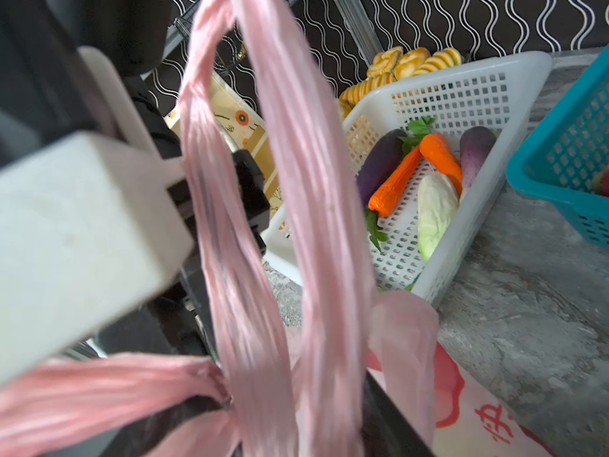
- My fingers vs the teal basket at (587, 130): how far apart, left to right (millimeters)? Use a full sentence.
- The lateral shift required before the jaws line up with the teal basket at (587, 130) is 303 millimeters right.
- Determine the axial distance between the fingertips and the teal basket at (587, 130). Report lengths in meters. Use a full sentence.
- Only counting the approach direction, the teal basket at (587, 130) is forward of the fingertip plane by 0.212 meters.
